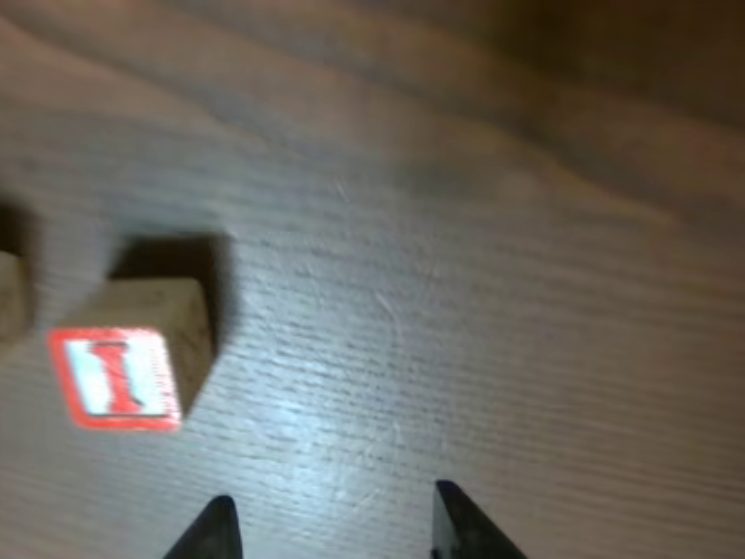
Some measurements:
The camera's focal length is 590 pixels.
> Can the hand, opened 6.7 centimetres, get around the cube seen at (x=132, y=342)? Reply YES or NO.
YES.
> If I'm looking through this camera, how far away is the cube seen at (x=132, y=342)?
Approximately 0.137 metres.
